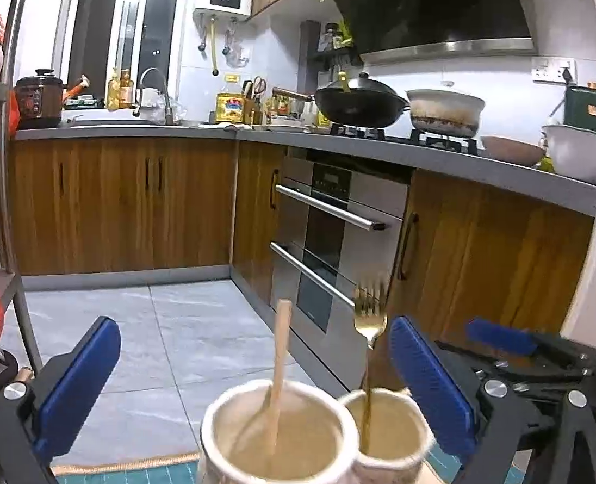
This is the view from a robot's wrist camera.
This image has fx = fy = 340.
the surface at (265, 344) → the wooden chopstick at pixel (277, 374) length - 1.127 m.
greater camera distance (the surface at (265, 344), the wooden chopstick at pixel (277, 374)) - The surface at (265, 344).
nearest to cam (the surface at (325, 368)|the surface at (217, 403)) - The surface at (217, 403).
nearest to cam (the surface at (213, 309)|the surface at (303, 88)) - The surface at (213, 309).
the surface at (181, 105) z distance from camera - 1.804 m.
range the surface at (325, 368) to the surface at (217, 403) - 0.900 m.
